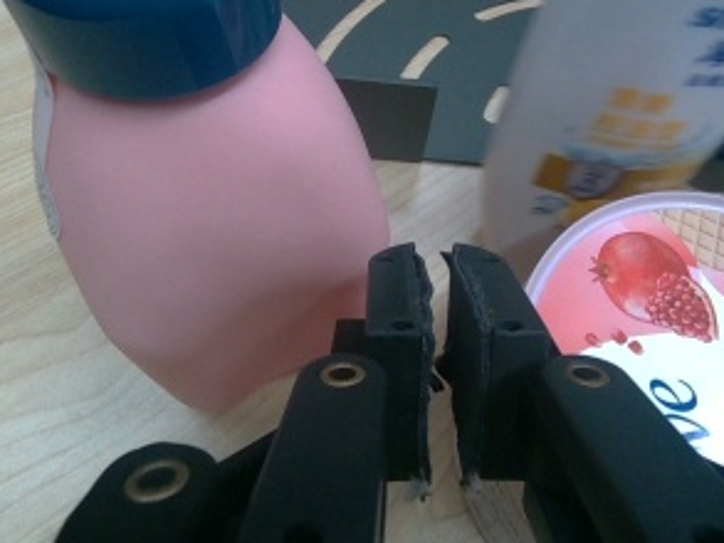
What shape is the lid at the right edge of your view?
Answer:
Round
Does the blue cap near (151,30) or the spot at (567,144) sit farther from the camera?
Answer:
spot at (567,144)
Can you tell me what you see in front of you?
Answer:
My black gripper is over a light wood-look surface, with a pink bottle with a blue cap on the left, a tub with a pomegranate on its lid on the right, and a blurry white bottle and a dark slotted panel behind them.
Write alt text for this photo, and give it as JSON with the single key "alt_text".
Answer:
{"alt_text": "Black gripper jaws between a pink bottle with a blue cap and a tub with a pomegranate on its lid"}
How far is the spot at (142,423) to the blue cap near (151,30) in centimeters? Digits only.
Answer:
13.2
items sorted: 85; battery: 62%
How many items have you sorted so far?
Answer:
I have sorted 85 items so far.
